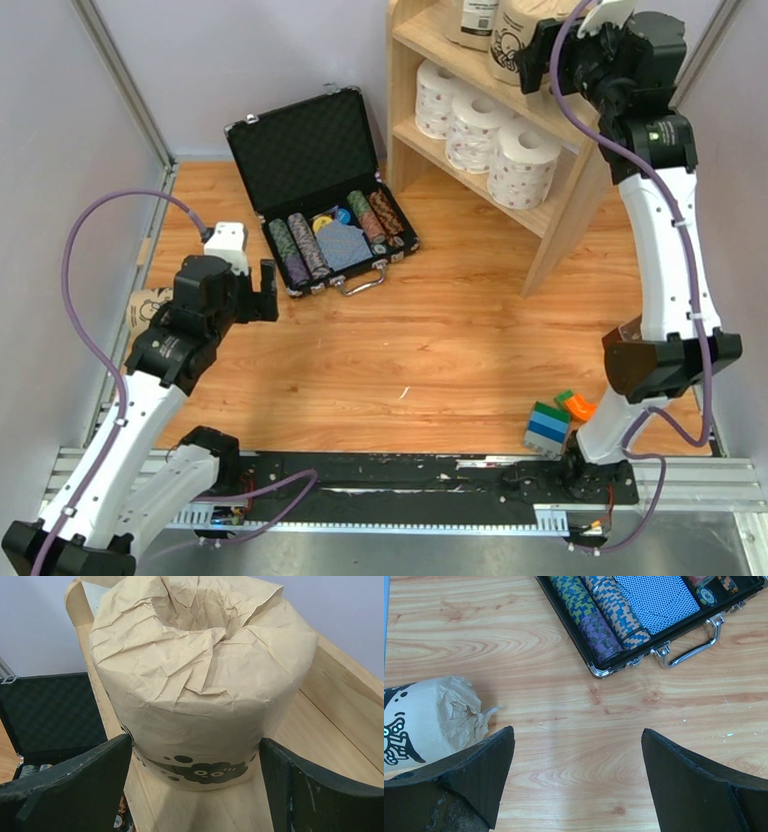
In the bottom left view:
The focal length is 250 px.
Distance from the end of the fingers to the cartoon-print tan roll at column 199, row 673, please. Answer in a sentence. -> From the fingertips, the distance to the cartoon-print tan roll at column 199, row 673 comes to 0.063 meters.
